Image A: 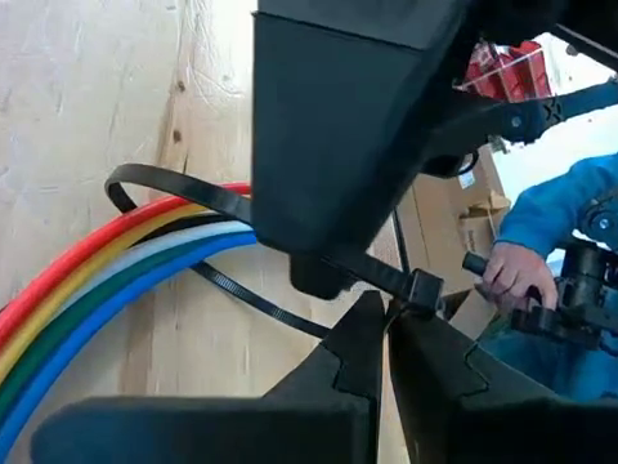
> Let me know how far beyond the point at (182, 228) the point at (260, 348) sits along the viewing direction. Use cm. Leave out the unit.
3.4
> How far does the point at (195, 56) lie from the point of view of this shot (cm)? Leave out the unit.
19.6
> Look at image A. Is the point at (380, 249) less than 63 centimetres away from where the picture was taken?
yes
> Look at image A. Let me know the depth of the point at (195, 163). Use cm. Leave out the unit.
17.3
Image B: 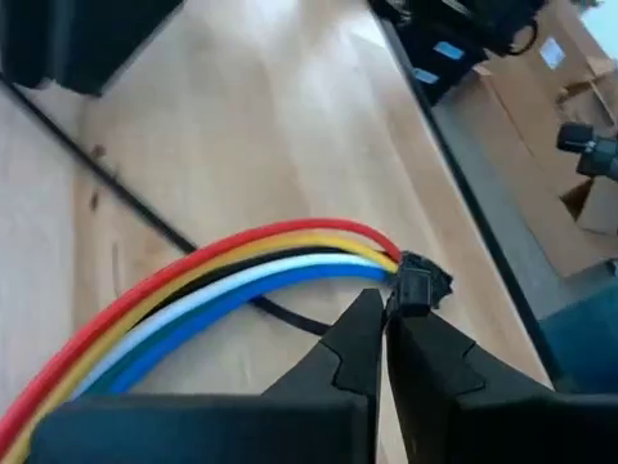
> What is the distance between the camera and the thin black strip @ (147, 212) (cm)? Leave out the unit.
15.0
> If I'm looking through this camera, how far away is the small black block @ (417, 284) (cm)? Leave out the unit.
9.3
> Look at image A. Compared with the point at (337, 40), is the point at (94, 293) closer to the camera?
no
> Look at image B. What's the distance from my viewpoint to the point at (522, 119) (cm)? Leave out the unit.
246.6
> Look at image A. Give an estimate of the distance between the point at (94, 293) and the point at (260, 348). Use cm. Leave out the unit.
7.6
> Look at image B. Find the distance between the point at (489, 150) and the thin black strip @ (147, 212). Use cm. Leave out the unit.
272.4
